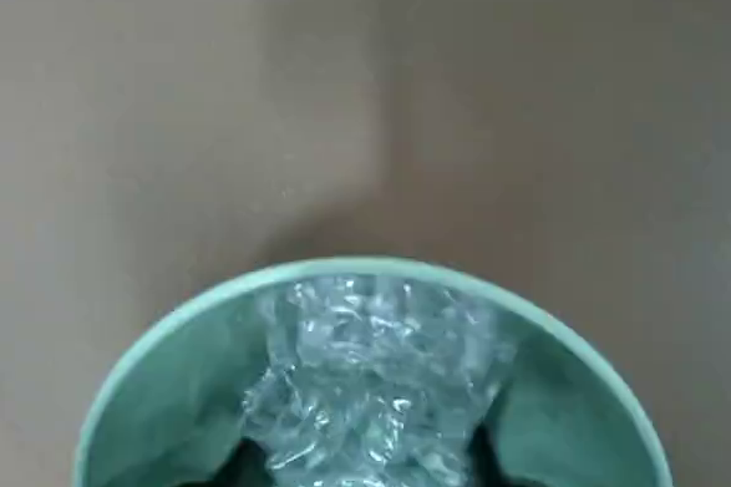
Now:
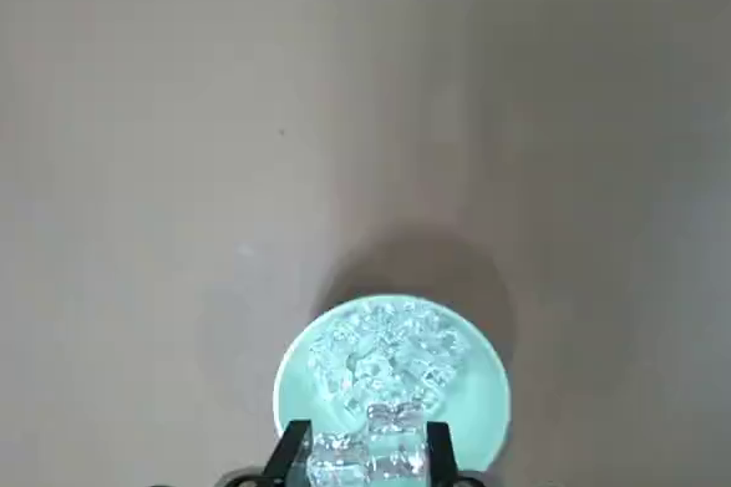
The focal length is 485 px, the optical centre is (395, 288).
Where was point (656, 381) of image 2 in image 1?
out of view
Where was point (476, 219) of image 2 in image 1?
[572, 68]
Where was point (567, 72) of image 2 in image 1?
out of view
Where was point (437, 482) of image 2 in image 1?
on the gripper
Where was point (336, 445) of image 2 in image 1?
moved
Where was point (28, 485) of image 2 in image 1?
out of view
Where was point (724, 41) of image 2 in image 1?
out of view
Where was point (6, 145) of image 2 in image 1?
out of view
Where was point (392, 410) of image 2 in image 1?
moved
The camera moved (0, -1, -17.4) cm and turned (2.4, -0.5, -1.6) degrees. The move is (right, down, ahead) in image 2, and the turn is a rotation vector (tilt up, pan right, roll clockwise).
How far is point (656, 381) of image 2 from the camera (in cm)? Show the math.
Same point in image 1: out of view, so can't triangulate
Depth by eye: about 32.6 cm
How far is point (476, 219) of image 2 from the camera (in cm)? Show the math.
Same point in image 1: (572, 68)
Lens distortion: small
Corrected for the turn = (572, 68) rotated by (-2.4, 0.5, 1.6) degrees = (579, 96)
Parallax in y = 96 - 219 = -123 px
Pixels from centre = 96 - 288 = -192 px
Depth = (focal length * move down - pixels from centre * move ahead) / parallax = (485 * (-1) - (-192) * (-17.4)) / (-123) = (-485 - 3340.8) / (-123) = -3825.8 / (-123) = 31.1 cm
